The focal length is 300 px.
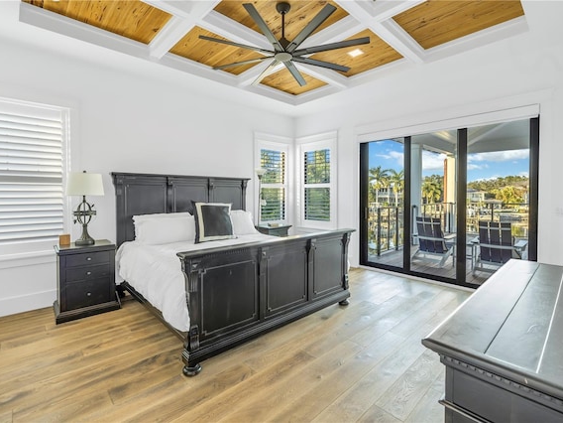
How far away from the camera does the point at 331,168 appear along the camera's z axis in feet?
18.7

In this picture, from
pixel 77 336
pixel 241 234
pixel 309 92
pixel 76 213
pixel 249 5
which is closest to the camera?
pixel 249 5

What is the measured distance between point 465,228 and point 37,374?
4.91m

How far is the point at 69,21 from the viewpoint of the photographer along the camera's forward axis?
3.00 meters

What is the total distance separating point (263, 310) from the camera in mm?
2776

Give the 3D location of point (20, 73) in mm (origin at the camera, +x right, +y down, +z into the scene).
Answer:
(-2870, -1508, 3240)

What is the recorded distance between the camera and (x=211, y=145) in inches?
194

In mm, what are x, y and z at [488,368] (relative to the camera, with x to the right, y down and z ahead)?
(533, 406, 796)

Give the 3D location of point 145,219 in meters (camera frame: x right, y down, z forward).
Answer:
(-1.72, 0.11, 3.76)

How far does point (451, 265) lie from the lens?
178 inches

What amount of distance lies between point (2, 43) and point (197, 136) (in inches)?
93.7

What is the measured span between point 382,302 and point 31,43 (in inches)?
194

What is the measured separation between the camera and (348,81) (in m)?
4.58

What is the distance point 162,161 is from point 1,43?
203 centimetres

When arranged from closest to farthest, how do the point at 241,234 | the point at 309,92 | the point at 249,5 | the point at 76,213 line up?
the point at 249,5, the point at 76,213, the point at 241,234, the point at 309,92

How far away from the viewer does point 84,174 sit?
10.6 ft

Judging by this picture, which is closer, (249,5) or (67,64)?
(249,5)

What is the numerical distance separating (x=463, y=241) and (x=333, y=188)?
2273 mm

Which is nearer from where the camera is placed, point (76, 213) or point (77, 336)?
point (77, 336)

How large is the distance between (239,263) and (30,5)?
10.3ft

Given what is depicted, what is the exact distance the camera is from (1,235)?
317 cm

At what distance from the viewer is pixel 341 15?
3.08 m

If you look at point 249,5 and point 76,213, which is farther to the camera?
point 76,213
